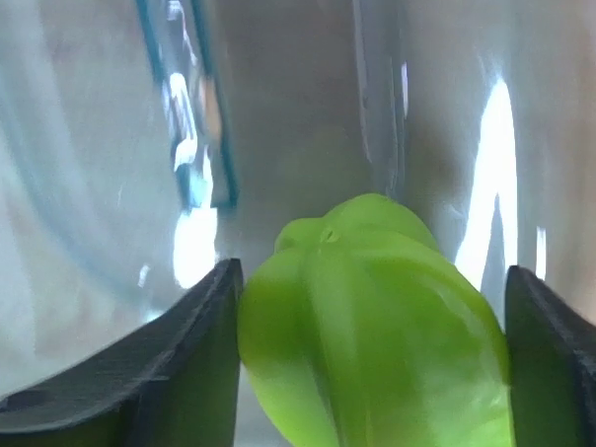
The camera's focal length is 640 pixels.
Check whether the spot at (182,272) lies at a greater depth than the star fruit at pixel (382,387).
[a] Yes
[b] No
[a] Yes
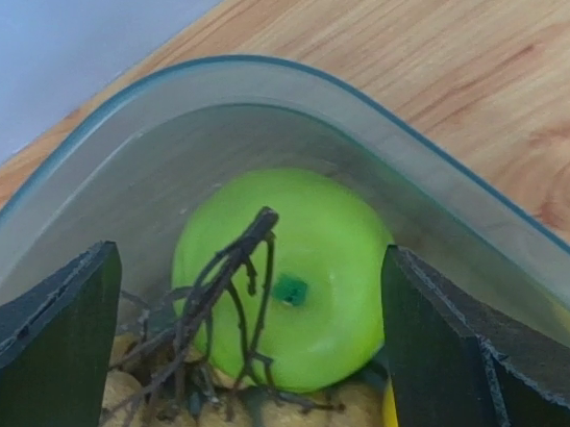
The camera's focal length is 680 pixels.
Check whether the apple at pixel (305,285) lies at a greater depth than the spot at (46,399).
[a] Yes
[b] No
[a] Yes
